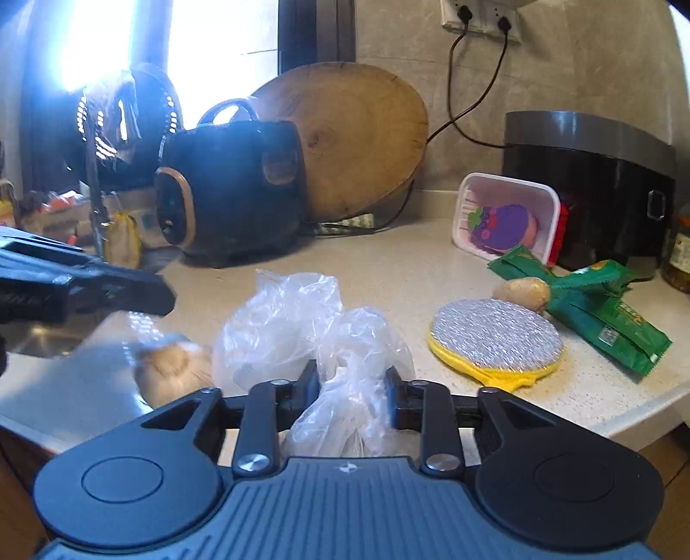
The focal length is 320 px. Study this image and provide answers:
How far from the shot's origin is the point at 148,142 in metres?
0.50

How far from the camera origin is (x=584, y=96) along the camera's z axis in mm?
527

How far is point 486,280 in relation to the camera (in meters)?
0.35

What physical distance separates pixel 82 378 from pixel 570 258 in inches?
22.36

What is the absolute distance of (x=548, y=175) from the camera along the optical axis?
1.266ft

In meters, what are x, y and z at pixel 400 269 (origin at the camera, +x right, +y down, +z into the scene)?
(0.061, -0.029, 0.382)

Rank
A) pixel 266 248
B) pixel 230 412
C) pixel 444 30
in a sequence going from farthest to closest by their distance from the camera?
1. pixel 444 30
2. pixel 266 248
3. pixel 230 412

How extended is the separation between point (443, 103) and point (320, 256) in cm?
45.1

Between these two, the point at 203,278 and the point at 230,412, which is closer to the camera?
the point at 230,412

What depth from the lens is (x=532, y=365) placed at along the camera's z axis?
184mm

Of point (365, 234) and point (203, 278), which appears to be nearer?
point (203, 278)

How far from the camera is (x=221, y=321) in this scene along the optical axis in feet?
0.89

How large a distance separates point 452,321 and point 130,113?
517mm

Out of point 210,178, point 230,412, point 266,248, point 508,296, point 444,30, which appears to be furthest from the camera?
point 444,30

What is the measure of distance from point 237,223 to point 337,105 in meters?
0.31

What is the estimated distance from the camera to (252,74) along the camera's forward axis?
24.68 inches

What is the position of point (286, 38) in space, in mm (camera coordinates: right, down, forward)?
(-146, -596, 572)

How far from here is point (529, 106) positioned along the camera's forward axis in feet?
1.91

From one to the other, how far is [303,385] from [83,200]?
35.49 inches

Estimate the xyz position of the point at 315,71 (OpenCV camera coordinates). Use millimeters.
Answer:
(-64, -425, 510)

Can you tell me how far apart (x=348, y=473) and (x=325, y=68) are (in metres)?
0.65

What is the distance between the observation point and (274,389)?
89 mm

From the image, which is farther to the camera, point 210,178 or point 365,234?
point 365,234
